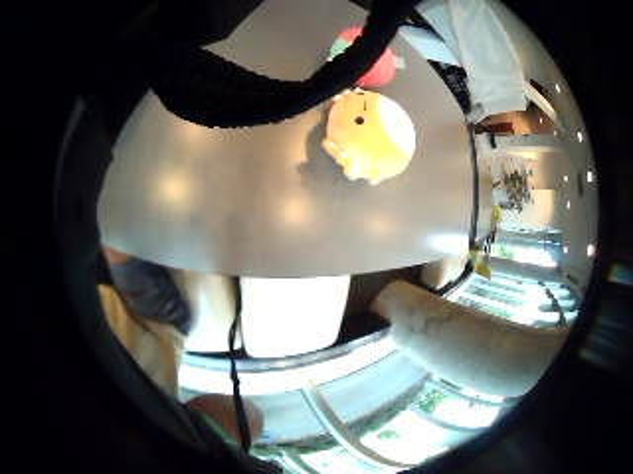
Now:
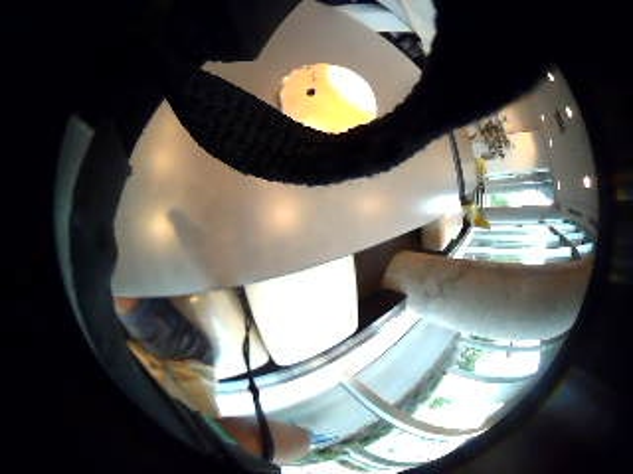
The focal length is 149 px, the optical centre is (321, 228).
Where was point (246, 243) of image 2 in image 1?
[253, 240]
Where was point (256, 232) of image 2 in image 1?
[266, 231]
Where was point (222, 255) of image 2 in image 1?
[227, 245]
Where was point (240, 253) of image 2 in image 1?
[245, 248]
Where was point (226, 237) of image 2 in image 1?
[235, 229]
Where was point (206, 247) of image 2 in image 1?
[214, 233]
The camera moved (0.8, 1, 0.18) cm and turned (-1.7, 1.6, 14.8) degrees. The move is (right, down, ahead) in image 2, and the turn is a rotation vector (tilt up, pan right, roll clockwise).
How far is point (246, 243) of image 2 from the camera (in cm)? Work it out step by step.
Same point in image 1: (253, 240)
Lens distortion: small
With the camera's turn undone = (253, 240) rotated by (1.7, -1.6, -14.8) degrees = (253, 253)
Parallax in y = 253 − 243 = 10 px
Pixels from centre = 253 − 228 = 25 px
Depth = (focal length × move down − pixels from centre × move ahead) ÷ parallax = (149 × 1 − 25 × 0.18) ÷ 10 = (149 − 4.5) ÷ 10 = 144.5 ÷ 10 = 14.4 cm
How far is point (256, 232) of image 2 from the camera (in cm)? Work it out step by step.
Same point in image 1: (266, 231)
Lens distortion: small
With the camera's turn undone = (266, 231) rotated by (1.7, -1.6, -14.8) degrees = (263, 241)
Parallax in y = 241 − 232 = 9 px, too small to triangulate
Depth ≈ 14.3 cm
